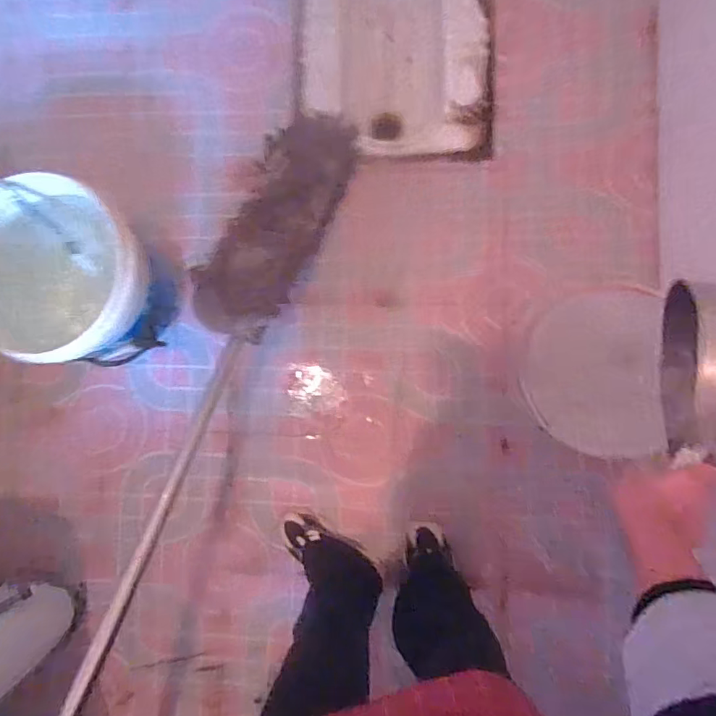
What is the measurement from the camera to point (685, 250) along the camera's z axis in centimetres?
113.7

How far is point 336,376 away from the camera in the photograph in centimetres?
114.4

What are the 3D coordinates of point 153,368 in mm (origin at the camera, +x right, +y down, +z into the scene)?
(-480, 25, 1116)

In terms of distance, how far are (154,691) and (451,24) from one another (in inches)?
65.77

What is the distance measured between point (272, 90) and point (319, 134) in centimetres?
18.1

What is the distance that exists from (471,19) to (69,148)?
985 millimetres

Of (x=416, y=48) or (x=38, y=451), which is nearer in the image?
(x=38, y=451)

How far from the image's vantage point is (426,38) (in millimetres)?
1221

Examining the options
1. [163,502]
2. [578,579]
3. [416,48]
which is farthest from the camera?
[416,48]

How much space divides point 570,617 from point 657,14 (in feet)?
4.172

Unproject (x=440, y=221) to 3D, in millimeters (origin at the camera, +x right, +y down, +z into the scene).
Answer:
(178, -309, 1158)

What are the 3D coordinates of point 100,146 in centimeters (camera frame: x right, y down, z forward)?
(-62.3, -51.0, 112.6)

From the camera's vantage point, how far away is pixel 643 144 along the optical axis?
1.158 metres

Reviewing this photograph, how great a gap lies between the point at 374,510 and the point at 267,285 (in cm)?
53.9

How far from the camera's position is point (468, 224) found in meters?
1.163

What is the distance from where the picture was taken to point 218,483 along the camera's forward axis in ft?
3.682

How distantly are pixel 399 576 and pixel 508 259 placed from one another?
717 mm

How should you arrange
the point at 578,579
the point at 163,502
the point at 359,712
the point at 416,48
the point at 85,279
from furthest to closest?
the point at 416,48, the point at 578,579, the point at 85,279, the point at 163,502, the point at 359,712

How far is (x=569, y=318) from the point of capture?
3.720 ft

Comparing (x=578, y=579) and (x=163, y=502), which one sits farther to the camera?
(x=578, y=579)

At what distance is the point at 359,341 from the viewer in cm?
114.7

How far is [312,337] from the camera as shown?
3.723 feet

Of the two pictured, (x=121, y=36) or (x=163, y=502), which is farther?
(x=121, y=36)
